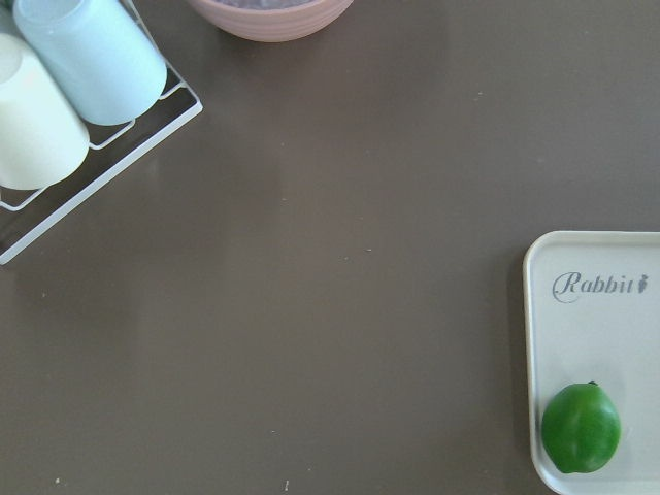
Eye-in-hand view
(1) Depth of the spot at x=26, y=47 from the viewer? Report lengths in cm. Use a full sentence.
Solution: Measured from the camera, the spot at x=26, y=47 is 30.0 centimetres away.
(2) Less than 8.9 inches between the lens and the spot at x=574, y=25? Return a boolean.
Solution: False
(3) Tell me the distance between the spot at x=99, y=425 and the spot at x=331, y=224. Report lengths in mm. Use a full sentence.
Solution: A straight line from the spot at x=99, y=425 to the spot at x=331, y=224 would be 259 millimetres long.
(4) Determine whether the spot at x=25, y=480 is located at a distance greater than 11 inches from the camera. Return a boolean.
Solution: True
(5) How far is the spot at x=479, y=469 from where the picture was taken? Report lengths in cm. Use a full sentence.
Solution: The distance from the camera to the spot at x=479, y=469 is 39.8 centimetres.
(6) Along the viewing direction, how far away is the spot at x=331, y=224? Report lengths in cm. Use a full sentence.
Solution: From the viewpoint of this photo, the spot at x=331, y=224 is 43.2 centimetres away.
